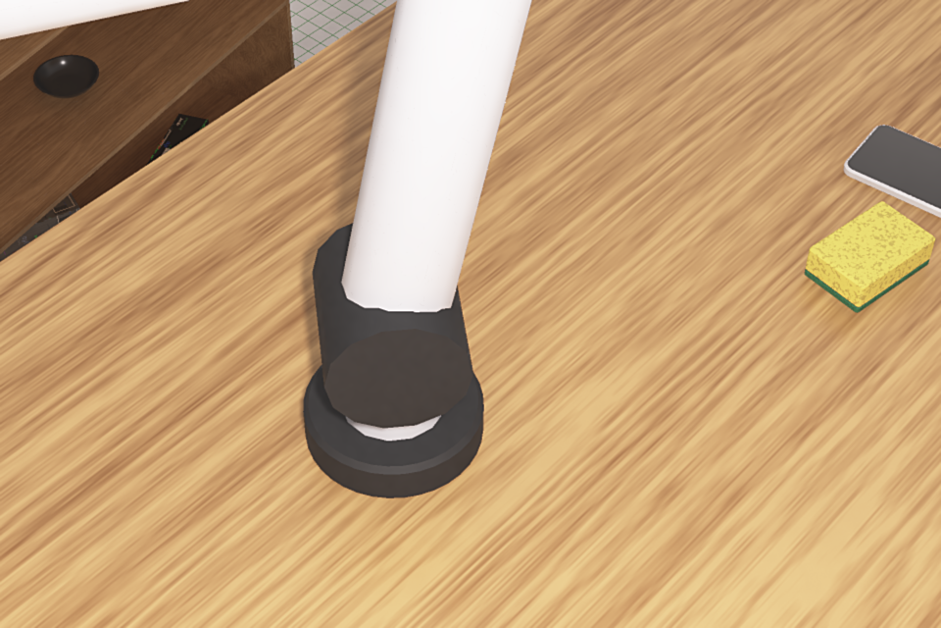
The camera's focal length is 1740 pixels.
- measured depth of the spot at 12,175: 2.19 m
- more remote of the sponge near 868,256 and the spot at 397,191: The sponge near 868,256
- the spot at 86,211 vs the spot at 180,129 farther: The spot at 180,129
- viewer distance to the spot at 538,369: 1.31 m
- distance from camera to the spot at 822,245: 1.36 m
